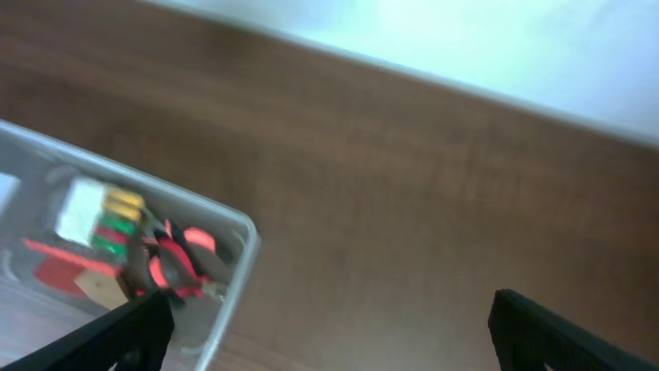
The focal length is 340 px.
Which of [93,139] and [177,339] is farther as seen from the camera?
[93,139]

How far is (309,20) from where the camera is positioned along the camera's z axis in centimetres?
42.5

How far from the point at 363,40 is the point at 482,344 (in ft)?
1.30

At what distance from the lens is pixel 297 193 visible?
42.0 cm

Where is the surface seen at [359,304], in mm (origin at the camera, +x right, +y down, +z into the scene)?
(39, 141, 392)

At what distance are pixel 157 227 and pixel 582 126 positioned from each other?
56.1 centimetres

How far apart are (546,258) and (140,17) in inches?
24.87

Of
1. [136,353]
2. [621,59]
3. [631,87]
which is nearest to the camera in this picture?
[136,353]

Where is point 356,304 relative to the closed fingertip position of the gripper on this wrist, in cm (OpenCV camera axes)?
(3.6, 10.6, 29.7)

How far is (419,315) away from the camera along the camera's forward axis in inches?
15.34

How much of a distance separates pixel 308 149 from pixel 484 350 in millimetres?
317

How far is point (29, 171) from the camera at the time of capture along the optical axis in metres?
0.42

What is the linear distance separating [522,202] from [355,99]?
9.91 inches

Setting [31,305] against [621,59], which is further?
[31,305]

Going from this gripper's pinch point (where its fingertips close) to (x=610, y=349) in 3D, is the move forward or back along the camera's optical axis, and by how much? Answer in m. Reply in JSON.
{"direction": "back", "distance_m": 0.034}

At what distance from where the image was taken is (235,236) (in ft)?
1.33

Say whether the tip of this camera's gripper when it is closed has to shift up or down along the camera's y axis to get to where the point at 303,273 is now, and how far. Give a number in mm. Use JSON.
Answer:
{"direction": "down", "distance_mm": 71}

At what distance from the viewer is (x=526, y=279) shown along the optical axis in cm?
40.0

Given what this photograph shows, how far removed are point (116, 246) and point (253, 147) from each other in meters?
0.19

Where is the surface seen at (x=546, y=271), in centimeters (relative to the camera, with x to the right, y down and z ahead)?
(26.7, 10.6, 40.3)

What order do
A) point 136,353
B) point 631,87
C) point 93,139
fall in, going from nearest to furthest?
1. point 136,353
2. point 631,87
3. point 93,139

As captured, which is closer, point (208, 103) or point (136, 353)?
point (136, 353)

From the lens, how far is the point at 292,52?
0.46 m

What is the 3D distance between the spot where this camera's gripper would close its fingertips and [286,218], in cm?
32.2

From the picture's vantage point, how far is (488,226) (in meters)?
0.41

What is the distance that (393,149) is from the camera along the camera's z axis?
0.43m

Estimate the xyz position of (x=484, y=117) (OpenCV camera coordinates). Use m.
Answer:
(0.212, -0.089, 0.446)
